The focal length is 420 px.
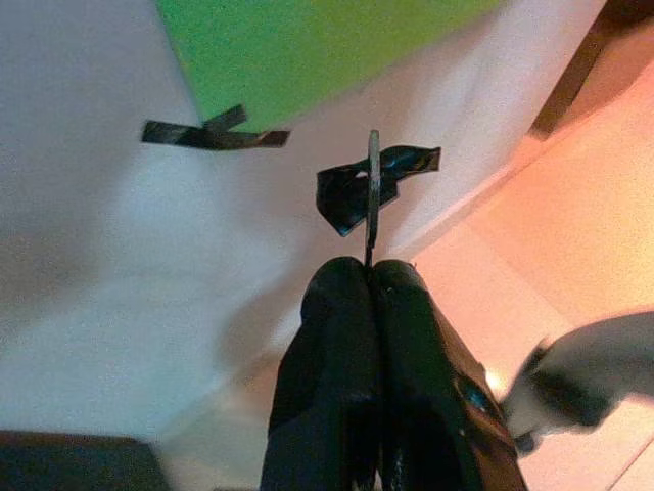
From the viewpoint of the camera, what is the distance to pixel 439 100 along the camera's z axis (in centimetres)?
47.4

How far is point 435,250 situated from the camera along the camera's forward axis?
87.8 centimetres

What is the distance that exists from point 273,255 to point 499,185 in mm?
654

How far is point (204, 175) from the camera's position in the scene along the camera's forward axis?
310mm

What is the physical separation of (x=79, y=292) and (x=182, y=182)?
0.405 ft

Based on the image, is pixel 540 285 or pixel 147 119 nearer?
pixel 147 119

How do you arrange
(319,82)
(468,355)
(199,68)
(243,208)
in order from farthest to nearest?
(243,208) → (319,82) → (199,68) → (468,355)

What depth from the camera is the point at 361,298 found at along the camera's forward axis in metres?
0.079

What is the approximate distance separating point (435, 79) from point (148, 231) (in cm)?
31.6

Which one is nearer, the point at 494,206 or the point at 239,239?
the point at 239,239

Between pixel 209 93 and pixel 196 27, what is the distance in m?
0.043

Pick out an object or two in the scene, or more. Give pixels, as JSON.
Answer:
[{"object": "key ring", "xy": [372, 195]}]

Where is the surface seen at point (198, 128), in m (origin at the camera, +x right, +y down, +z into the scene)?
(-0.087, -0.078, 0.273)

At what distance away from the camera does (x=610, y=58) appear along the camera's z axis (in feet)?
2.867

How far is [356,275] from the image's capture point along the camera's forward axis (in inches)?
3.44

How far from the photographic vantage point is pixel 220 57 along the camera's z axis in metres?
0.243

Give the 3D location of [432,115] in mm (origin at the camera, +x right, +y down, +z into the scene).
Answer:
(120, -156, 491)

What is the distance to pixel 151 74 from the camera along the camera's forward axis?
8.91 inches
